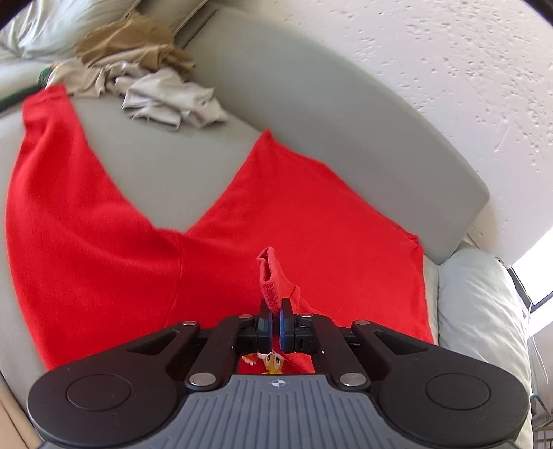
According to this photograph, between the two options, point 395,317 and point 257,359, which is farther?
point 395,317

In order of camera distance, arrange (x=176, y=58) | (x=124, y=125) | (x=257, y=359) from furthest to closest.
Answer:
(x=176, y=58)
(x=124, y=125)
(x=257, y=359)

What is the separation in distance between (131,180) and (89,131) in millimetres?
124

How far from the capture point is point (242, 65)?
50.5cm

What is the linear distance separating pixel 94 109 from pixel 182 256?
0.320 m

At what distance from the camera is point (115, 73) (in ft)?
1.084

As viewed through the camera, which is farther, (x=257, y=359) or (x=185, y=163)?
(x=185, y=163)

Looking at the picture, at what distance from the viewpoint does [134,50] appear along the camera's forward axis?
0.331 m

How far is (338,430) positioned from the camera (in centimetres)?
4.2

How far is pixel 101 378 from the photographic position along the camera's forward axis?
5.1cm

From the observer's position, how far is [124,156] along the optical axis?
260mm

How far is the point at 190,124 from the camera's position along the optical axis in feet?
1.265

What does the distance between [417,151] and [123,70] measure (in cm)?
63.6

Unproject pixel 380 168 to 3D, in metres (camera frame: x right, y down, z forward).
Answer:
(0.221, -0.165, 0.520)

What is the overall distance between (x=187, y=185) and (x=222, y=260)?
117mm

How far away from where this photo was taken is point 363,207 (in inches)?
19.18

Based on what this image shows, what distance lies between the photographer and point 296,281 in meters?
0.275

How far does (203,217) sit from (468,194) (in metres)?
0.601

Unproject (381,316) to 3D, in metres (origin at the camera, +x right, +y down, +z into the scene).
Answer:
(0.131, 0.095, 0.306)

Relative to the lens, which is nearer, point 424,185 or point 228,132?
point 228,132

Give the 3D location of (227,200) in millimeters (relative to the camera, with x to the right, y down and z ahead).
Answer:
(-63, -51, 303)

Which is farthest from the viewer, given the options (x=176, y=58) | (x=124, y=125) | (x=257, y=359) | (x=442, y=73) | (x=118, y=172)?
(x=442, y=73)

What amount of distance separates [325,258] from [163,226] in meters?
0.201
